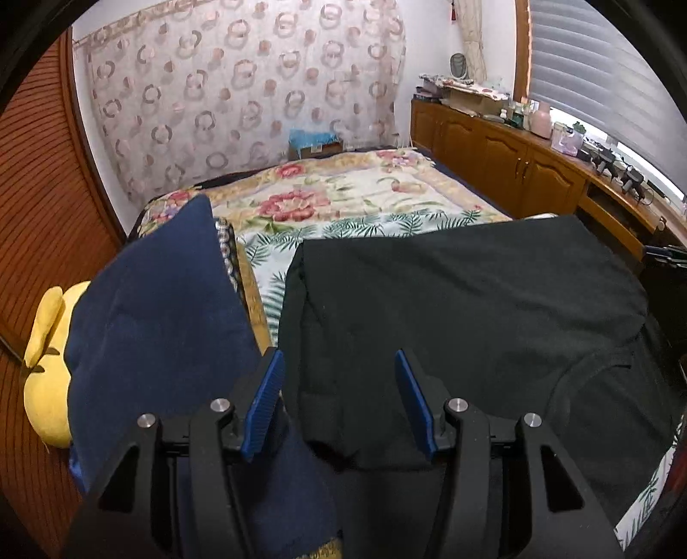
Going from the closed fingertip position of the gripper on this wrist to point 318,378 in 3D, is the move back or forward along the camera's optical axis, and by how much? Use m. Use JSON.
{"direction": "forward", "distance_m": 0.053}

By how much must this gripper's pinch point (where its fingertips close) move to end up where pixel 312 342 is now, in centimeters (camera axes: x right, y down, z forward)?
(-2.2, 1.0, 7.8)

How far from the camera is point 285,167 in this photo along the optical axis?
1.156 meters

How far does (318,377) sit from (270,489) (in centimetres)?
10.1

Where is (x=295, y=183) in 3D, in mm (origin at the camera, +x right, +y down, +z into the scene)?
(-191, -433, 1053)

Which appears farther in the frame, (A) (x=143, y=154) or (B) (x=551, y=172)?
(A) (x=143, y=154)

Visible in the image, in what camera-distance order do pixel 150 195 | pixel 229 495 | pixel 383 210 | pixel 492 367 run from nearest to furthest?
pixel 229 495 < pixel 492 367 < pixel 383 210 < pixel 150 195

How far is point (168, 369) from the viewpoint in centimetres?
11.7

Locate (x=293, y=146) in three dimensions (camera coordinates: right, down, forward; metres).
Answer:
(-0.328, -0.974, 1.652)

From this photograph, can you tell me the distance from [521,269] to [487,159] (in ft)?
4.894

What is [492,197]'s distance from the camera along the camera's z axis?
1.410m

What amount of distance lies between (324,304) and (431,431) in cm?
17.4

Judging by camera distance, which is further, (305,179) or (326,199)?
(305,179)

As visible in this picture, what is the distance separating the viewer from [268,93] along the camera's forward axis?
54.85 inches

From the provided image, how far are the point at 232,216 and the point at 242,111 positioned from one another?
1.087 m

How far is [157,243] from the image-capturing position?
0.164 meters

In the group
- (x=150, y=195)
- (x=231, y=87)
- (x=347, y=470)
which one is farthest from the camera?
(x=150, y=195)

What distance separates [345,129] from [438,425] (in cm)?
205.7

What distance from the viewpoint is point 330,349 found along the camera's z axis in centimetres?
20.3

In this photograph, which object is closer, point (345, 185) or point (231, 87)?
point (345, 185)

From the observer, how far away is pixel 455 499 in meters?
0.040

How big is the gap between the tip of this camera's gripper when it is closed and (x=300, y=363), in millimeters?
80

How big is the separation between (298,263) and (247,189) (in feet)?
3.054

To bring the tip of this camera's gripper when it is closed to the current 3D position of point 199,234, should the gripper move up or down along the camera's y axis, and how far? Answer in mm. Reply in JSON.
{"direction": "up", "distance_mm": 74}

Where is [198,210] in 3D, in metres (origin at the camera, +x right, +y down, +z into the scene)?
(-0.123, -0.065, 0.198)

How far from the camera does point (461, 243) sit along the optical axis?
0.948 ft

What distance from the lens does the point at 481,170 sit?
140.8 centimetres
